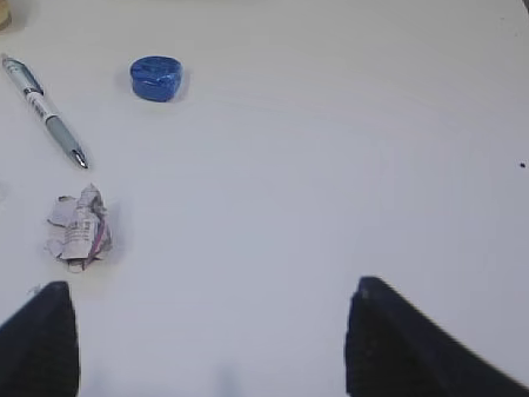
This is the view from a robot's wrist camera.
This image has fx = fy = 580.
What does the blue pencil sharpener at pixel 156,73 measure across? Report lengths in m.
approx. 0.039 m
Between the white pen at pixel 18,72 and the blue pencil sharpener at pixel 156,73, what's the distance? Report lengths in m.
approx. 0.114 m
